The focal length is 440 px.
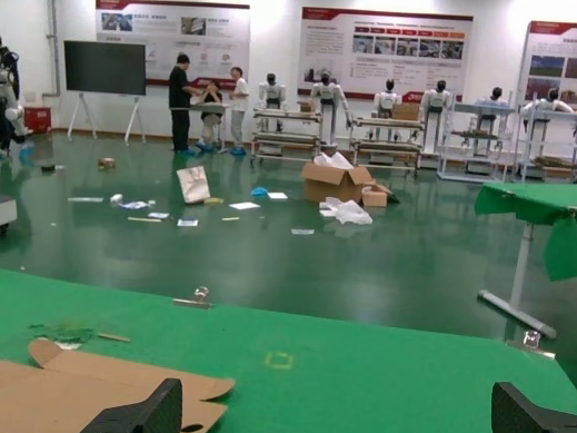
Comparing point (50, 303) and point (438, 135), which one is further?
point (438, 135)

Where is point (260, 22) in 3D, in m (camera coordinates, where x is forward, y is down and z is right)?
(6.913, -3.102, -0.443)

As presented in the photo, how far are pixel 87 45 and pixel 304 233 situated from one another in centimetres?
566.9

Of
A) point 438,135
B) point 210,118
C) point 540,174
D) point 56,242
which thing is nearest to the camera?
point 56,242

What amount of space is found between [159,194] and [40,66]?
4.705 meters

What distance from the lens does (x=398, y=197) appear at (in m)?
4.877

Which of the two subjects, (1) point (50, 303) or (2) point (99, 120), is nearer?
(1) point (50, 303)

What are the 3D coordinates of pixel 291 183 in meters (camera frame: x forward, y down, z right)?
(5.248, -0.404, 0.045)

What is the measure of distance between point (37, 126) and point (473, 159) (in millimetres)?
7076

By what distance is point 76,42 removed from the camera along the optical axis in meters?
7.124

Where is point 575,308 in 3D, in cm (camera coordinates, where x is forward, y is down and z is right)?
(255.7, 56.3, 174.7)

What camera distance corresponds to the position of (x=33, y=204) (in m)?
3.944

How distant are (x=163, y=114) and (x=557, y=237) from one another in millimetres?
6842

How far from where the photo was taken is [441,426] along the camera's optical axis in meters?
0.539

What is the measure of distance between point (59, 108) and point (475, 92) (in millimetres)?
6997

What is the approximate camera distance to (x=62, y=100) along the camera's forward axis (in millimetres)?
7695

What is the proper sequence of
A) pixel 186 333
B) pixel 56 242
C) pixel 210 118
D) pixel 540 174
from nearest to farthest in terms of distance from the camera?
pixel 186 333, pixel 56 242, pixel 540 174, pixel 210 118

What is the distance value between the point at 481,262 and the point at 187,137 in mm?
4957

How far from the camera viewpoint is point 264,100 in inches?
261.60

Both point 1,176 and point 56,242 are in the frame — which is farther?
point 1,176

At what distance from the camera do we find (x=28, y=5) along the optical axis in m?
6.999

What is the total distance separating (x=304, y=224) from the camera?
151.93 inches

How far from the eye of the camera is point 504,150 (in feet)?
19.650
